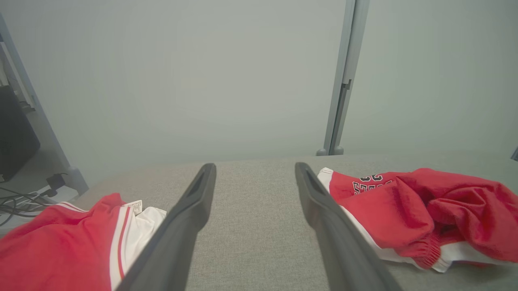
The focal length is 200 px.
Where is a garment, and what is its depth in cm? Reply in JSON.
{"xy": [434, 217], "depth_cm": 23.7}
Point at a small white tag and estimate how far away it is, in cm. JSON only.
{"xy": [135, 204], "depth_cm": 31.8}
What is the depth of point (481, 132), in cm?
82.4
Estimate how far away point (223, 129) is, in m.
0.710
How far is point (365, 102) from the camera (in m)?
0.730
